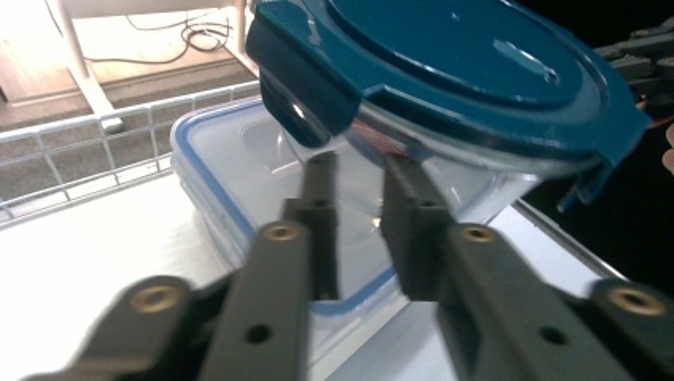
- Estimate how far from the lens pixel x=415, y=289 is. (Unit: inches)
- 3.5in
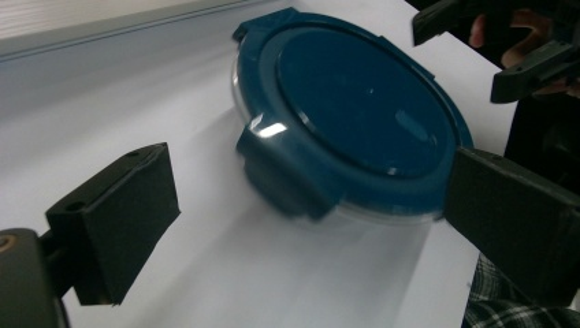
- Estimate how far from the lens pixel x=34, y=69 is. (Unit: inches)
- 7.0in
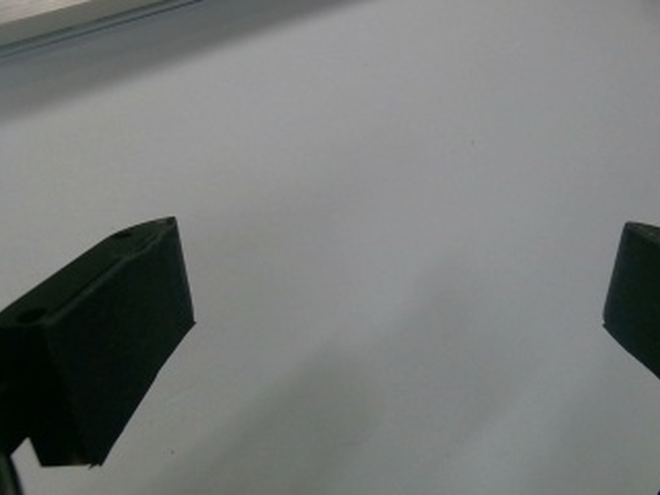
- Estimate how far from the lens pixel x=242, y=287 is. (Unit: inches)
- 6.3in
